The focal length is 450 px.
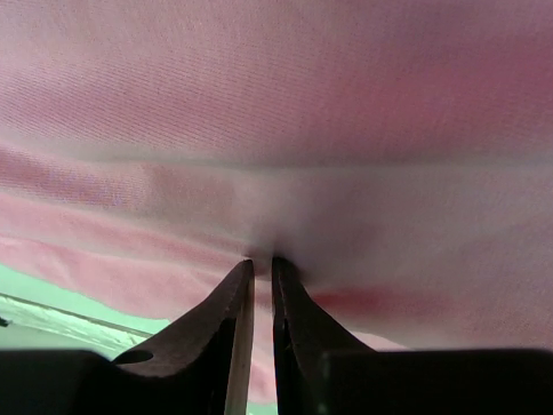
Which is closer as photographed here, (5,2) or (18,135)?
(5,2)

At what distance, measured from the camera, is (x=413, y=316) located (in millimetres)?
138

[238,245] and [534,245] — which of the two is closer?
[534,245]

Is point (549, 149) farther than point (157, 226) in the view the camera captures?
No

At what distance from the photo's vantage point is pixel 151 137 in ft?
0.33

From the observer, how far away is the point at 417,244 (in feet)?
0.37

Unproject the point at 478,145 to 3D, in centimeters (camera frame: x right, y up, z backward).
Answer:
(3.7, 1.1, -8.2)

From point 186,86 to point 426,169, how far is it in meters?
0.05

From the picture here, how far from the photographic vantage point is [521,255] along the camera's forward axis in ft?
0.35

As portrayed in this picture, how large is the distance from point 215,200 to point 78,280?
114 millimetres

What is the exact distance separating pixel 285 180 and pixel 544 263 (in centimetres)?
6.4

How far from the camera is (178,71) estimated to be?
87 millimetres

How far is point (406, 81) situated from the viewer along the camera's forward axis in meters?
0.08

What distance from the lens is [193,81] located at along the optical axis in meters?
0.09

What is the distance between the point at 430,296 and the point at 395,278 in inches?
0.48

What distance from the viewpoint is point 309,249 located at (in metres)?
0.12

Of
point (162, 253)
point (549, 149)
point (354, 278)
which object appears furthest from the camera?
point (162, 253)

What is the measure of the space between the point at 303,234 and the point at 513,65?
2.60 inches

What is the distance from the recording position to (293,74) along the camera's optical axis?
0.08 m

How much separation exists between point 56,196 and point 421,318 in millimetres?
118

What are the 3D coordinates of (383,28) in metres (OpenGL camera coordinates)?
(0.017, 0.028, -0.071)

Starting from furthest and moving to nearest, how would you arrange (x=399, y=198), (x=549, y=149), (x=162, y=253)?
(x=162, y=253)
(x=399, y=198)
(x=549, y=149)

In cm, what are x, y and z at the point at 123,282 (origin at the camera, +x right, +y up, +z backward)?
(-6.5, -3.2, -19.1)
